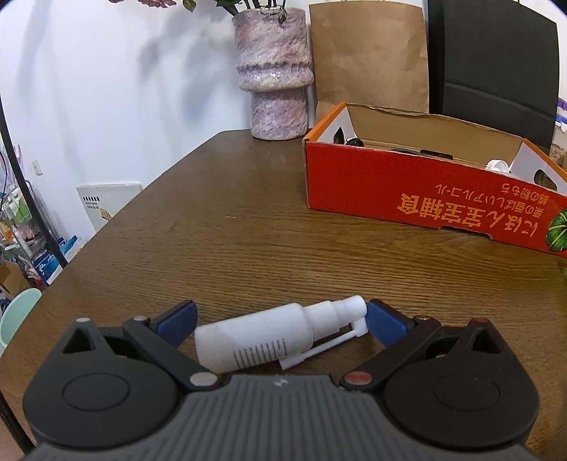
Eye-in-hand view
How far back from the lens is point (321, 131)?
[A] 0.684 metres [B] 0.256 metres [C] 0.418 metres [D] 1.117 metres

B

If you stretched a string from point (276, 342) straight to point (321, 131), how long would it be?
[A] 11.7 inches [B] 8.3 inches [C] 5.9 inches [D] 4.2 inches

B

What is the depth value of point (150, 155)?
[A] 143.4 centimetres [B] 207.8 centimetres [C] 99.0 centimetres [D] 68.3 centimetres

D

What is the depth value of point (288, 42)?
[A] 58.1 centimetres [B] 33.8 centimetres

B

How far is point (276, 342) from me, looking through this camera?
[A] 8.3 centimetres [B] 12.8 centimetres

B

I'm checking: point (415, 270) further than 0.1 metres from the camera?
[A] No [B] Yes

B

